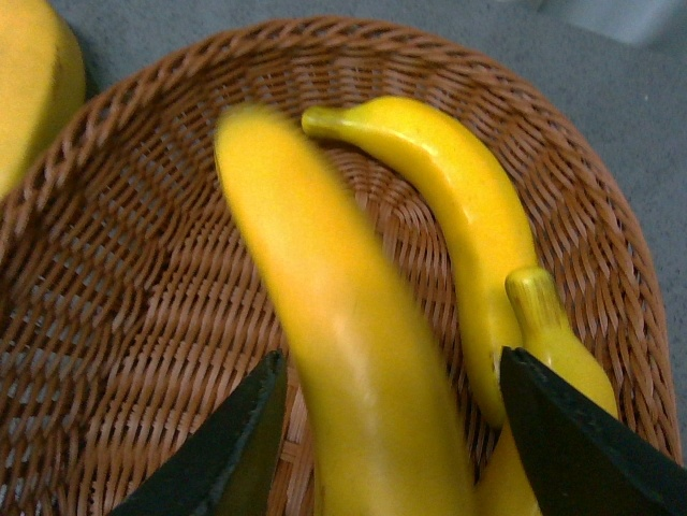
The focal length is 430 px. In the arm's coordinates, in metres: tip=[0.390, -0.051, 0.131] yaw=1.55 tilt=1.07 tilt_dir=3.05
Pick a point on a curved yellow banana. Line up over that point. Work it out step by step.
Curved yellow banana: pixel (388, 427)
Going straight down, the gripper lands at: (362, 380)
Gap right in the image ≈ 0.007 m
Gap up in the image ≈ -0.012 m
Image right, in the arm's axes = (cos(yaw), sin(yaw)) = (cos(1.55), sin(1.55)) = (0.021, 1.000)
Image up, in the arm's axes = (-sin(yaw), cos(yaw)) = (-1.000, 0.021)
Move = gap right · image right + gap up · image up = 0.007 · (0.021, 1.000) + (-0.012) · (-1.000, 0.021) = (0.012, 0.007) m
Target = tip + move = (0.390, -0.051) + (0.012, 0.007) = (0.402, -0.044) m
Distance to move = √(0.012² + 0.007²) = 0.014 m
Lined up already (within 0.02 m)? 0.014 < 0.02, so yes
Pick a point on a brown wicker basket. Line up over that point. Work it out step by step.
Brown wicker basket: pixel (136, 316)
Going straight down, the gripper lands at: (362, 380)
Gap right in the image ≈ -0.090 m
Gap up in the image ≈ 0.045 m
Image right, in the arm's axes = (cos(yaw), sin(yaw)) = (cos(1.55), sin(1.55)) = (0.021, 1.000)
Image up, in the arm's axes = (-sin(yaw), cos(yaw)) = (-1.000, 0.021)
Move = gap right · image right + gap up · image up = -0.090 · (0.021, 1.000) + 0.045 · (-1.000, 0.021) = (-0.047, -0.089) m
Target = tip + move = (0.390, -0.051) + (-0.047, -0.089) = (0.343, -0.140) m
Distance to move = √((-0.047)² + (-0.089)²) = 0.101 m
Lined up already (within 0.02 m)? 0.101 ≥ 0.02, so no
